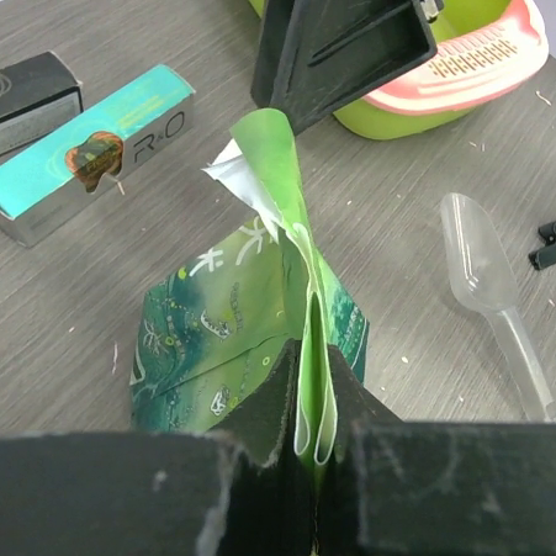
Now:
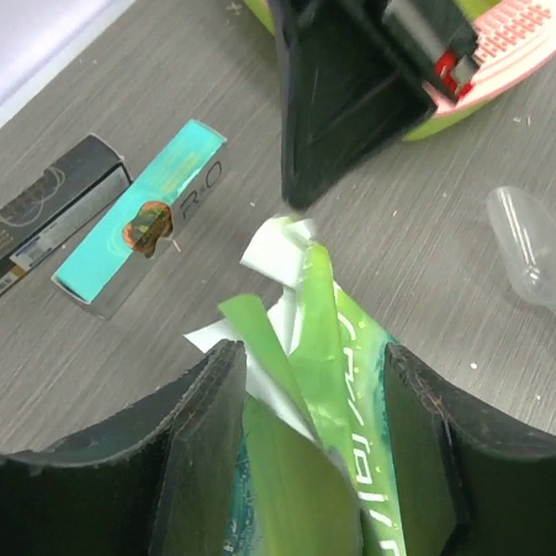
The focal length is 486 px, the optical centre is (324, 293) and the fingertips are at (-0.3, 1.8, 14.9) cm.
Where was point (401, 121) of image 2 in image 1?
[400, 61]
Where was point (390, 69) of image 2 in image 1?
out of view
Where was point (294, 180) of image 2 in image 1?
[285, 97]
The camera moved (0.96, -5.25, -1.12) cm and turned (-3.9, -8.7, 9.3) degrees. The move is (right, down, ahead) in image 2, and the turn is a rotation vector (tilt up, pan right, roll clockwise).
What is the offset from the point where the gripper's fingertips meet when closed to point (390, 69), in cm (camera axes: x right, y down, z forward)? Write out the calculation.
In image 1: out of view, so can't triangulate
Depth by eye ≈ 19.4 cm
Right of the camera = (x − centre x) × depth / focal length = (390 − 324) × 19.4 / 486 = 2.6 cm
Down from the camera = (y − centre y) × depth / focal length = (69 − 293) × 19.4 / 486 = -8.9 cm
Offset = (right, down, depth) − fingertips = (2.6, -8.9, 19.4) − (-0.3, 1.8, 14.9) = (2.9, -10.7, 4.5) cm
If I closed now, would that point be between the fingertips? no
